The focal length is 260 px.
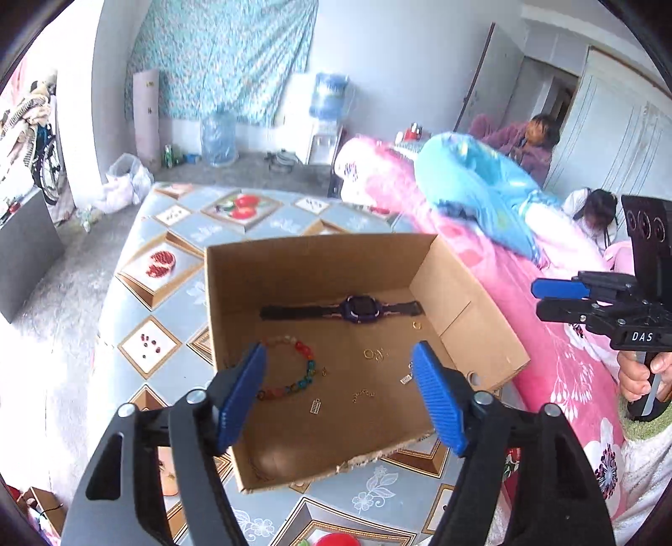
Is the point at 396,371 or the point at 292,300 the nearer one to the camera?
the point at 396,371

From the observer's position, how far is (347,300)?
0.342 metres

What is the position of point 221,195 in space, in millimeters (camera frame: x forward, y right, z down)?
(482, -241, -186)

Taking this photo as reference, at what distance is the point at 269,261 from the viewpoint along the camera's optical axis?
0.886 ft

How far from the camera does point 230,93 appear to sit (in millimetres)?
1327

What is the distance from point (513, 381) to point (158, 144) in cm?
206.0

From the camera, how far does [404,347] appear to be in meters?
0.319

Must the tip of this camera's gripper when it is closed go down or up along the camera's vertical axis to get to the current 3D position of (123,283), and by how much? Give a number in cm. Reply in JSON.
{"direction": "up", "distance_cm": 3.4}

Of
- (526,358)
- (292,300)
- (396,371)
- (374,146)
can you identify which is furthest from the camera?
(374,146)

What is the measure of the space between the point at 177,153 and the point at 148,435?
2.034 m

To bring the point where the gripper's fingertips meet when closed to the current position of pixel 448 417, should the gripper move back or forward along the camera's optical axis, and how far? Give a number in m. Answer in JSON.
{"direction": "back", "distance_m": 0.064}

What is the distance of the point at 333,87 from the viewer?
138.2 cm

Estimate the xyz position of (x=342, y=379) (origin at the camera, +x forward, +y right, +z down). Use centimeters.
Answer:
(27.2, 0.7, 10.6)

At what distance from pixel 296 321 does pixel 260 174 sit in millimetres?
1586

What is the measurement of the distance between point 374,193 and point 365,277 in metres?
0.432

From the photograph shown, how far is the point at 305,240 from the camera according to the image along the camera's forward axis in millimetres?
269

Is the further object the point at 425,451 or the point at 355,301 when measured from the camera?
the point at 355,301

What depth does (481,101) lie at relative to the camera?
173.6 centimetres

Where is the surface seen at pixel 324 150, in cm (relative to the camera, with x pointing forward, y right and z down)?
(178.3, -8.8, -100.9)

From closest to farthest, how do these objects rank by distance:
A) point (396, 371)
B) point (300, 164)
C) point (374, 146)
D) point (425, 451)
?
point (425, 451)
point (396, 371)
point (374, 146)
point (300, 164)

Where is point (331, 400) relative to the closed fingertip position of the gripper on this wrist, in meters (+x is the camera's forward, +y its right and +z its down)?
(0.121, -0.004, 0.088)

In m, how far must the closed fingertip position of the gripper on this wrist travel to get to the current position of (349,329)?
0.194

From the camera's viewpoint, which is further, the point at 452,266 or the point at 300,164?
the point at 300,164

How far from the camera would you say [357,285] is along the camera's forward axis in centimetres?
35.4

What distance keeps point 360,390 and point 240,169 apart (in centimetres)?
177.9

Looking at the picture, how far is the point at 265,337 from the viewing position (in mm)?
288

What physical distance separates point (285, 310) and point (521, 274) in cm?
50.8
